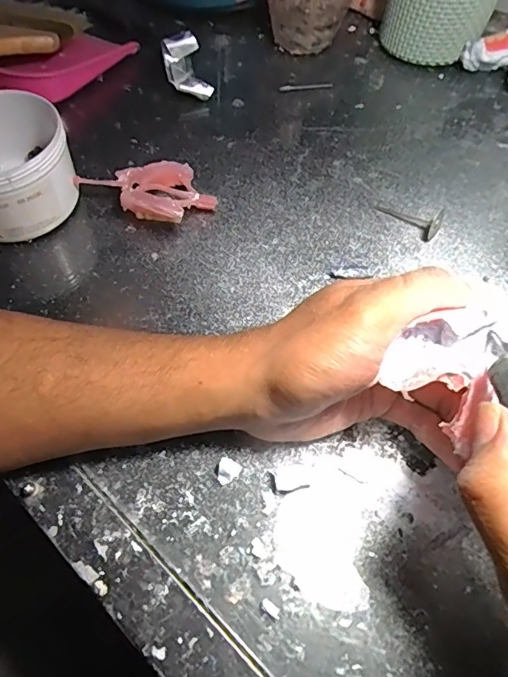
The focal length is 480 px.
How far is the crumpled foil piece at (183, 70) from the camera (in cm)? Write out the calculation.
Edge pixels: (180, 32), (203, 101)
Real span ≈ 6.6 cm
Span in pixels = √((203 - 180)² + (101 - 32)²) = 73 px
Depth = focal length × real span / span in pixels = 480 × 6.6 / 73 = 43.4 cm
